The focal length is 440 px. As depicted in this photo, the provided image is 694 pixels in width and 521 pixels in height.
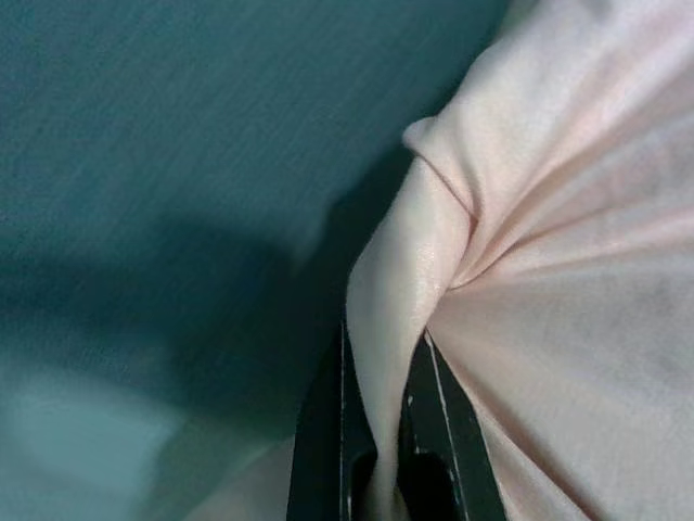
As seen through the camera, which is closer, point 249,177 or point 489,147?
point 489,147

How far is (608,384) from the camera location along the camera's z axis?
3.66 inches

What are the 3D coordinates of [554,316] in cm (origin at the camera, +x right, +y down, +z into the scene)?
(4.5, 1.2, 9.6)

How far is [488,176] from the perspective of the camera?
83 mm

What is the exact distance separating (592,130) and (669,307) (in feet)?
0.138

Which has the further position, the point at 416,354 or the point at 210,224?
the point at 210,224

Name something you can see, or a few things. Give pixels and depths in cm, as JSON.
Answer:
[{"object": "pillow", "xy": [519, 282], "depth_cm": 9.8}]

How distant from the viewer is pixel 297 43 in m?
0.121

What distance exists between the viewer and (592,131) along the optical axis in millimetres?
95

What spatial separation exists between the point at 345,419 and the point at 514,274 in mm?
53

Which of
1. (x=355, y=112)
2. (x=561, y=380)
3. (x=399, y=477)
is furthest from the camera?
(x=355, y=112)

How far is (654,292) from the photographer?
0.096 meters

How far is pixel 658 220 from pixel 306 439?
0.090 metres

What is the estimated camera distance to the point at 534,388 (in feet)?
0.301

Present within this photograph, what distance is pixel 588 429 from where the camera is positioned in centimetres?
8.9

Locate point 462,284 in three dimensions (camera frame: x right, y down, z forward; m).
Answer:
(0.025, 0.006, 0.099)

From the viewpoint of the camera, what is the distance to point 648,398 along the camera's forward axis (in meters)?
0.092
